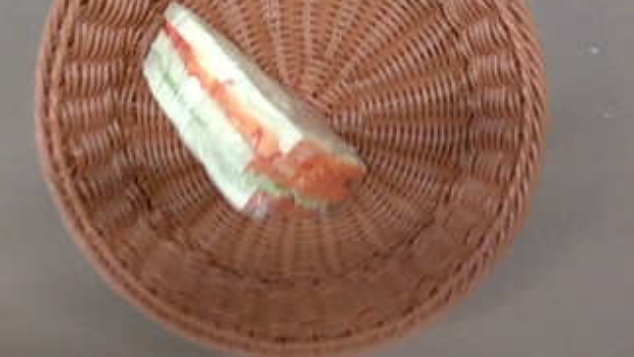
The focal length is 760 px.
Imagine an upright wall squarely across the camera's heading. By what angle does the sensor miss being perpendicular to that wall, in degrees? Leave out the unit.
13
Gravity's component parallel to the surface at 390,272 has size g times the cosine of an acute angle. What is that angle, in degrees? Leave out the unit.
42
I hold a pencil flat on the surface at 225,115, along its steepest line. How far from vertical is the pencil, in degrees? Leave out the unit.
42
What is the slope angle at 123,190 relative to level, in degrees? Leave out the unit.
54
